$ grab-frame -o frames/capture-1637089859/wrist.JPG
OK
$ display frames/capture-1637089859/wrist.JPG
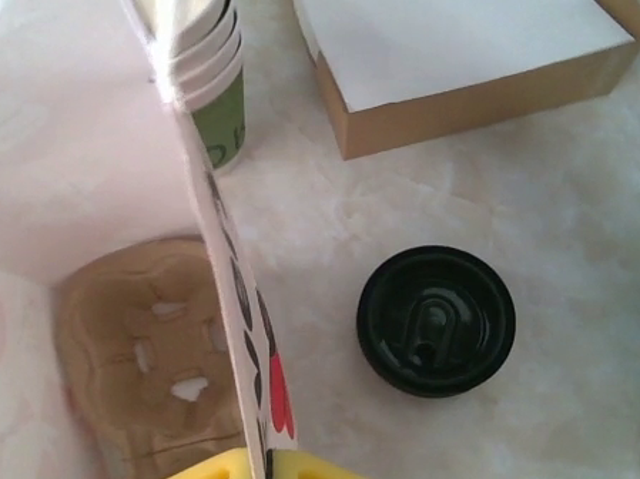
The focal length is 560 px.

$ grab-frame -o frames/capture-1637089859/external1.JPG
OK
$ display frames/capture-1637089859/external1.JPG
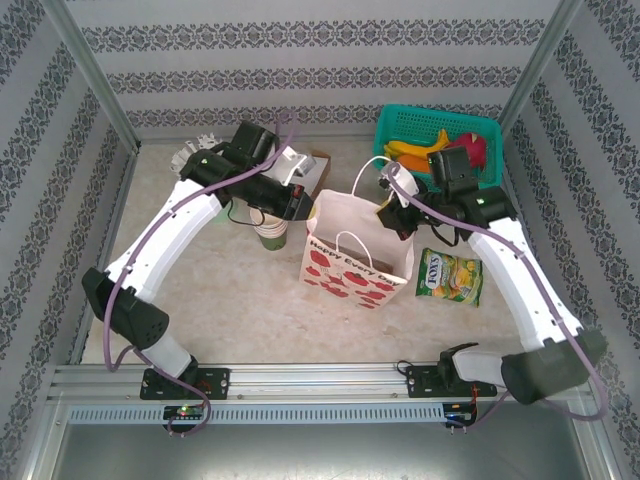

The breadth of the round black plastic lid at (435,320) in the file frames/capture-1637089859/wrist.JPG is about 9.1 centimetres.
